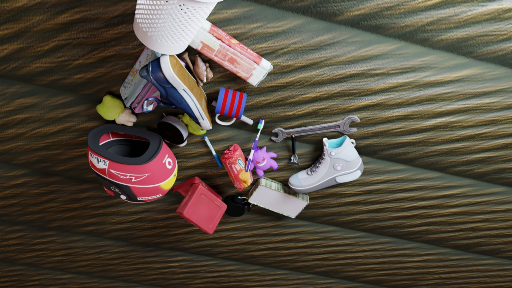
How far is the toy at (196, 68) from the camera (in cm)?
98.6
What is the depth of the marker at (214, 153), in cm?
122.2
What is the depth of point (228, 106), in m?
1.015
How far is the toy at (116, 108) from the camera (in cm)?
111.0
